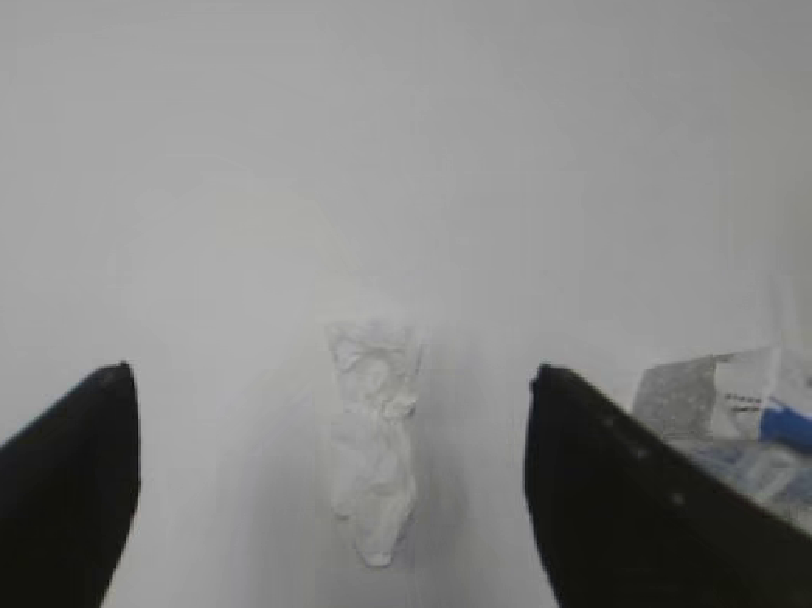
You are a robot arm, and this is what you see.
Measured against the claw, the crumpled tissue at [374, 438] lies right.
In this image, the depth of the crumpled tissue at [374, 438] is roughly three hundred thirty-seven millimetres.
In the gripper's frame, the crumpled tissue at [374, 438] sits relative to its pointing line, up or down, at one hundred thirty-five millimetres down.
